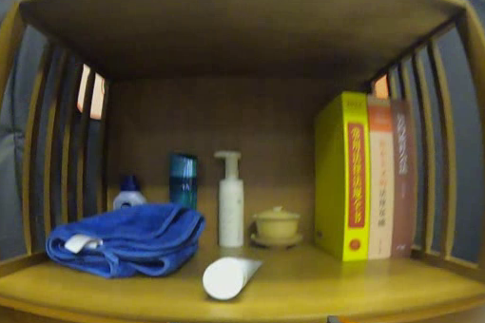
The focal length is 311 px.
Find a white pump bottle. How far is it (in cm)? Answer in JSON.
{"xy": [231, 198], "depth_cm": 60.9}
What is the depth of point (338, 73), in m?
0.593
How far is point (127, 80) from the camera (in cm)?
61.3
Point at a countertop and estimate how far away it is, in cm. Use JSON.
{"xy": [356, 293], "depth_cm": 30.6}
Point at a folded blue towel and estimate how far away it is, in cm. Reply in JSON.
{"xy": [128, 238], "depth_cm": 37.0}
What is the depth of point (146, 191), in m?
0.656
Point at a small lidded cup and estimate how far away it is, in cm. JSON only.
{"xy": [276, 224], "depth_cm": 56.3}
